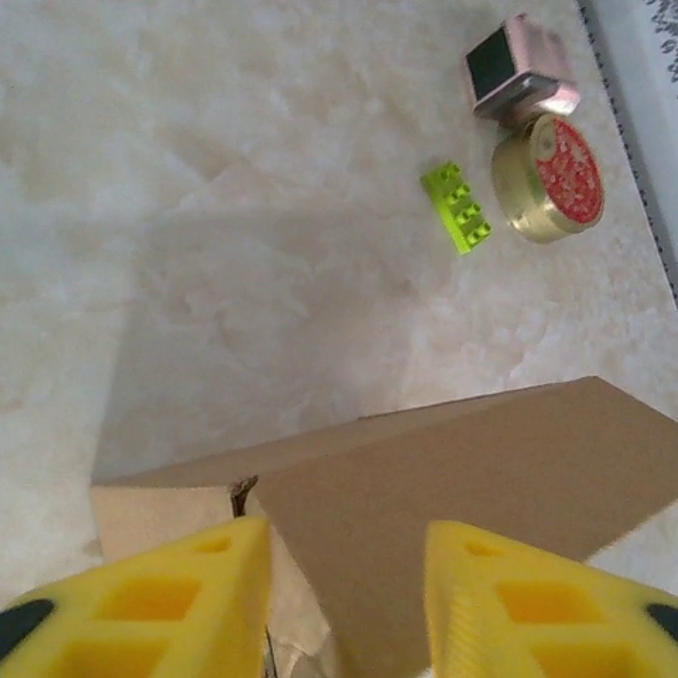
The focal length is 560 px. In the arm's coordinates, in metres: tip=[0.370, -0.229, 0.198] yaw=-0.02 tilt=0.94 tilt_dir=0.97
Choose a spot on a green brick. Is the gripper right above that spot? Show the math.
Green brick: at (455, 208)
Spot straight below the gripper: (171, 528)
Error right in the image: about 0.216 m
Error up in the image: about 0.214 m
Image right, in the arm's axes = (cos(yaw), sin(yaw)) = (cos(-0.02), sin(-0.02)) = (1.000, -0.020)
Image up, in the arm's axes = (-sin(yaw), cos(yaw)) = (0.020, 1.000)
Move = error right * image right + error up * image up = 0.216 * (1.000, -0.020) + 0.214 * (0.020, 1.000) = (0.220, 0.210) m
New position = tip + move = (0.370, -0.229) + (0.220, 0.210) = (0.590, -0.019) m
Length of the move = sqrt(0.220^2 + 0.210^2) = 0.304 m
Lined up (within 0.02 m)? 0.304 >= 0.02, so no
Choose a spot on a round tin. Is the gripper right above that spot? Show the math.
Round tin: at (551, 175)
Spot straight below the gripper: (171, 528)
Error right in the image: about 0.290 m
Error up in the image: about 0.254 m
Image right, in the arm's axes = (cos(yaw), sin(yaw)) = (cos(-0.02), sin(-0.02)) = (1.000, -0.020)
Image up, in the arm's axes = (-sin(yaw), cos(yaw)) = (0.020, 1.000)
Move = error right * image right + error up * image up = 0.290 * (1.000, -0.020) + 0.254 * (0.020, 1.000) = (0.295, 0.248) m
New position = tip + move = (0.370, -0.229) + (0.295, 0.248) = (0.665, 0.019) m
Length of the move = sqrt(0.295^2 + 0.248^2) = 0.385 m
Lined up (within 0.02 m)? 0.385 >= 0.02, so no
